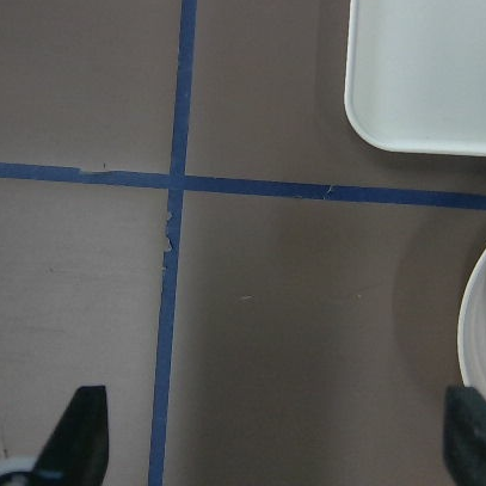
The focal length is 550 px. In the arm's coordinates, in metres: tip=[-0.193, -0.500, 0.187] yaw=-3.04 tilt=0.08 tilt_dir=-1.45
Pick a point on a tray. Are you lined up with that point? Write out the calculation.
Tray: at (479, 29)
Where the gripper would land: (251, 276)
Gap right in the picture ~ 0.149 m
Gap up in the picture ~ 0.158 m
Picture right, in the arm's axes = (cos(yaw), sin(yaw)) = (cos(-3.04), sin(-3.04)) = (-0.995, -0.101)
Picture up, in the arm's axes = (-sin(yaw), cos(yaw)) = (0.101, -0.995)
Move = gap right * picture right + gap up * picture up = 0.149 * (-0.995, -0.101) + 0.158 * (0.101, -0.995) = (-0.132, -0.172) m
Goal = tip + move = (-0.193, -0.500) + (-0.132, -0.172) = (-0.325, -0.672) m
Distance to move = sqrt((-0.132)**2 + (-0.172)**2) = 0.217 m
Lined up (within 0.02 m)? 0.217 >= 0.02, so no
